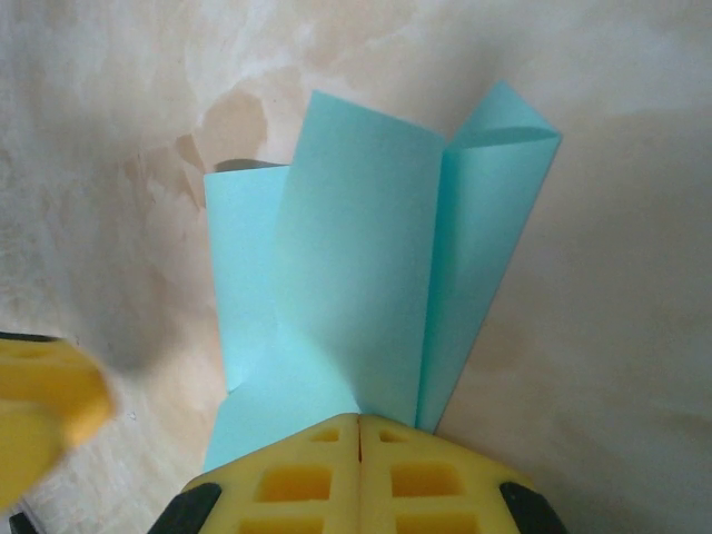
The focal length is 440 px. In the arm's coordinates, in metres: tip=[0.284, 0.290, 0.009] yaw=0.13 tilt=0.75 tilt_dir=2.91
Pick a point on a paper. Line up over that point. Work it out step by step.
Paper: pixel (362, 255)
Going straight down, the gripper lands at: (363, 433)
Error right in the picture ≈ 0.002 m
Error up in the picture ≈ 0.039 m
Picture right, in the arm's axes = (cos(yaw), sin(yaw)) = (cos(0.13), sin(0.13)) = (0.992, 0.130)
Picture up, in the arm's axes = (-sin(yaw), cos(yaw)) = (-0.130, 0.992)
Move = error right * picture right + error up * picture up = 0.002 * (0.992, 0.130) + 0.039 * (-0.130, 0.992) = (-0.003, 0.039) m
New position = tip + move = (0.284, 0.290) + (-0.003, 0.039) = (0.281, 0.329) m
Distance to move = sqrt((-0.003)^2 + 0.039^2) = 0.039 m
Lined up before the move (within 0.02 m)? 0.039 >= 0.02, so no
